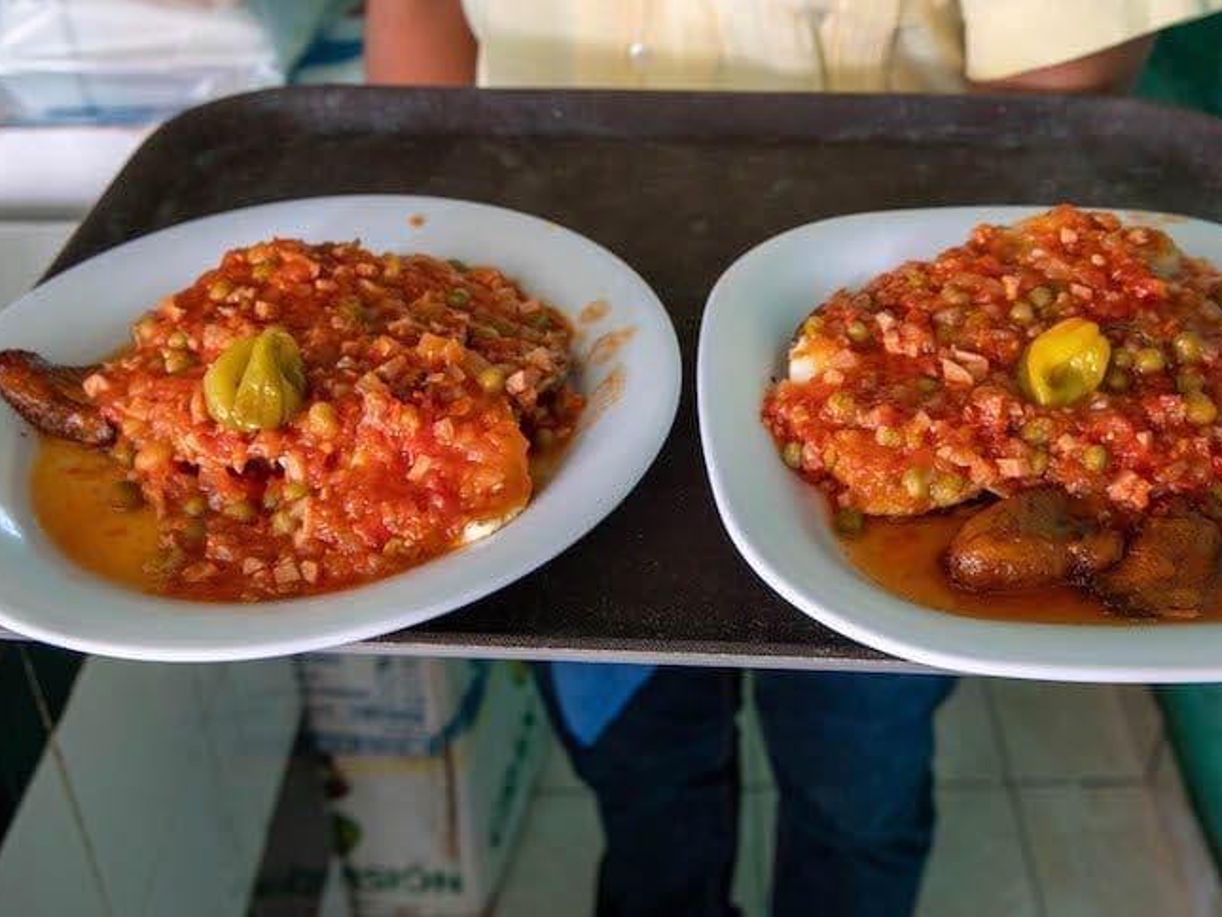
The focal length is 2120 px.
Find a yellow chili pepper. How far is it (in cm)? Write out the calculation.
Location: (256, 381)
Edges: (215, 419), (296, 343)
Size in pixels = sqrt((296 - 215)**2 + (419 - 343)**2) = 111 px
Physical size ~ 3.8 cm
Depth = focal length * physical size / size in pixels = 2120 * 3.8 / 111 = 72.6 cm
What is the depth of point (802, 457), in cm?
73.6
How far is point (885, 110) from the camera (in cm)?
91.1
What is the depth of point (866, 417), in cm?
74.2
